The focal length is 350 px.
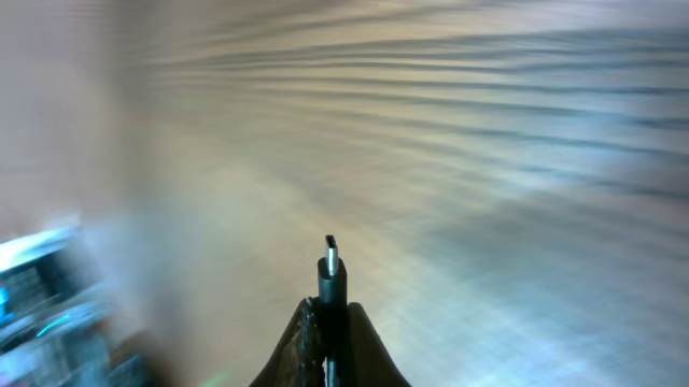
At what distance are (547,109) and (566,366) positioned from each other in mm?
88

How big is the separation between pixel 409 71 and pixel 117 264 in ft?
1.683

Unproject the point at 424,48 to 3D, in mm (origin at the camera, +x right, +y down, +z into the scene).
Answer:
(30, -52, 127)

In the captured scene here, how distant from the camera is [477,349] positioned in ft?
0.462

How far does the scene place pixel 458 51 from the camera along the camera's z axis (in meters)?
0.119

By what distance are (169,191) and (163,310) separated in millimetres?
170

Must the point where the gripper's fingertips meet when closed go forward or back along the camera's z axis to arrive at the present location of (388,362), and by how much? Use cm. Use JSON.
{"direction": "back", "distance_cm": 3.3}

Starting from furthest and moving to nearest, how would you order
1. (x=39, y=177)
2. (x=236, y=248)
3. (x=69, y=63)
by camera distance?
(x=39, y=177) > (x=69, y=63) > (x=236, y=248)

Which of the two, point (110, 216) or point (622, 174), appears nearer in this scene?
point (622, 174)

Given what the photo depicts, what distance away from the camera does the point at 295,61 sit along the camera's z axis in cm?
17.1

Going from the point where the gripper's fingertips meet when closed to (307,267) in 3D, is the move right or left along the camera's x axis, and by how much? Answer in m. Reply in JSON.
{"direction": "left", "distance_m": 0.019}

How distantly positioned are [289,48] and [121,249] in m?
0.415

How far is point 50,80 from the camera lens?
50.2 cm

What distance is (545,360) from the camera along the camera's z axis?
0.405 ft

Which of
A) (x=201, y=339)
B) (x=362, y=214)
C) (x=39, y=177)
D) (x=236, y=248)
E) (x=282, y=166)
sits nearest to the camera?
(x=362, y=214)

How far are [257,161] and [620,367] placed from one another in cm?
18.6

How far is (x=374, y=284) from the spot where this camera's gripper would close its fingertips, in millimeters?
78

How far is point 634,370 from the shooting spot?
10.6 cm

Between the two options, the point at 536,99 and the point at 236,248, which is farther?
the point at 236,248

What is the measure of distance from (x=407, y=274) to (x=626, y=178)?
0.087m

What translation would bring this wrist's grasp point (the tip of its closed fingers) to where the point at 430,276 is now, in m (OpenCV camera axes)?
(0.038, 0.001, 0.053)

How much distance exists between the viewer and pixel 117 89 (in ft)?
1.098

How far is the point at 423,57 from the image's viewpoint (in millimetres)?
128

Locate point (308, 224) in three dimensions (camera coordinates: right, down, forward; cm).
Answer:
(-1.8, 1.8, 19.3)

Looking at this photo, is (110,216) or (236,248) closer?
(236,248)

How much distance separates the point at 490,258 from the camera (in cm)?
12.9

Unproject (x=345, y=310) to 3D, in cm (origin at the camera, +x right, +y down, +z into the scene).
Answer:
(0.1, 2.8, 8.3)
